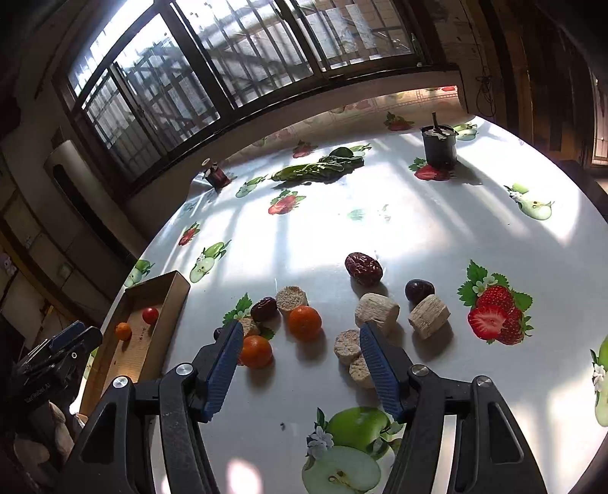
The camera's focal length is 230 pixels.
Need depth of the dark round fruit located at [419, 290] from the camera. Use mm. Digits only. 179
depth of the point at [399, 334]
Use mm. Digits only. 181
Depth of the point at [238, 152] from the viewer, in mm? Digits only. 694
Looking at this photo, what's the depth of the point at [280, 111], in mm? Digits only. 1073
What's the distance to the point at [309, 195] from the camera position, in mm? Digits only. 399
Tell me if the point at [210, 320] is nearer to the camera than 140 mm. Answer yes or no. no
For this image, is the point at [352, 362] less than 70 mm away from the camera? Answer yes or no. no
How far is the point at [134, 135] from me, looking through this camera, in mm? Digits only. 1340
